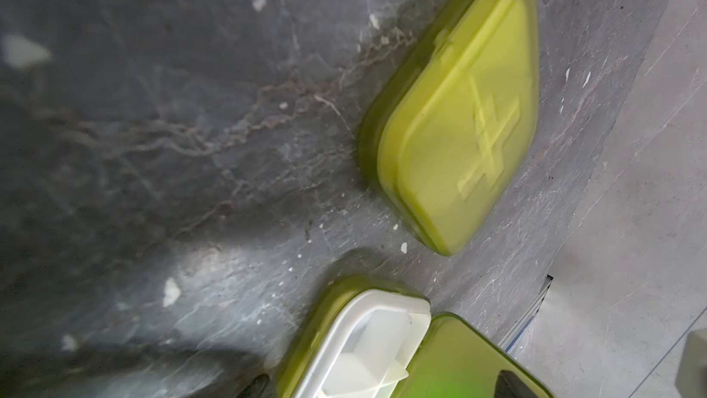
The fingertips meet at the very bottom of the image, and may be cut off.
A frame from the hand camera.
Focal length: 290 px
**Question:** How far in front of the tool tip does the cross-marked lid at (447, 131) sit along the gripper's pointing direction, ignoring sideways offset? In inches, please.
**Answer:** Roughly 0.8 inches

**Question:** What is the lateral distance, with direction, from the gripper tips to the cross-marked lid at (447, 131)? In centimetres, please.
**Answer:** Right: 1.7 centimetres

